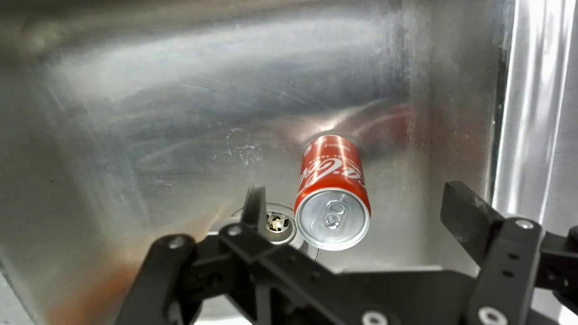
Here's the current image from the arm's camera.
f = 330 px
Query: Which is closest to the camera between point (x=536, y=58) and the Coca-Cola can @ (x=332, y=176)?
[A] the Coca-Cola can @ (x=332, y=176)
[B] point (x=536, y=58)
Result: B
Query: How far does the camera sit from point (x=213, y=130)?
[A] 9.3 cm
[B] 14.1 cm
[C] 32.1 cm
[D] 21.3 cm
Result: C
Query: What's the z-distance of point (x=554, y=104) from the camera?
[A] 11.9 cm
[B] 17.9 cm
Result: B
